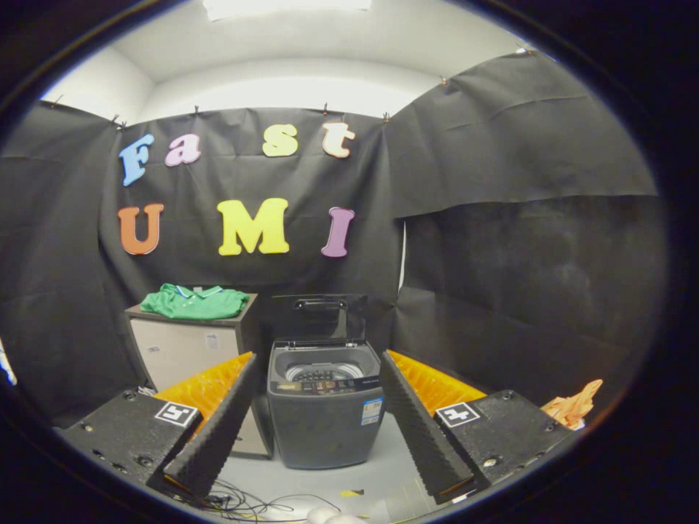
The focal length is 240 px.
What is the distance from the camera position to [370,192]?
125.3 cm

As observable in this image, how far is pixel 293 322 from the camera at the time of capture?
2.726 ft

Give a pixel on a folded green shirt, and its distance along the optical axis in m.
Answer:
[195, 302], 0.568 m

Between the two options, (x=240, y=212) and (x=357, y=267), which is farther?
(x=357, y=267)

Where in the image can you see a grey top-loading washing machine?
[325, 415]

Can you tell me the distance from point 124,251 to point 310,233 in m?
1.116

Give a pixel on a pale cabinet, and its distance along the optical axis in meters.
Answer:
[183,349], 0.491 meters

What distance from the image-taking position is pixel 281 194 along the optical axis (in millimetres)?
1116

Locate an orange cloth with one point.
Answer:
(572, 407)

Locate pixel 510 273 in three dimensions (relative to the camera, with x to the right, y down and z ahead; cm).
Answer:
(56.7, 4.2, 67.7)

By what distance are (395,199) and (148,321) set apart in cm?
125.3

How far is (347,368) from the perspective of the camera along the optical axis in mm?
782

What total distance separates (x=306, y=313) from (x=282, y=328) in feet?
0.391

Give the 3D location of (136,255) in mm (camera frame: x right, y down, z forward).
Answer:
(-1158, -45, 882)

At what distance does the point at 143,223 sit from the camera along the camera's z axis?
889 millimetres

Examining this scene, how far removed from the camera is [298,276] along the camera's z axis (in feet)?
3.909

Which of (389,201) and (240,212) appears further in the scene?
(389,201)

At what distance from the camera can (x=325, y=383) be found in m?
0.628

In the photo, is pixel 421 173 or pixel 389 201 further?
pixel 389 201

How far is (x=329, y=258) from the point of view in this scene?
1232mm

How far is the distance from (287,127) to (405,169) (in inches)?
28.28
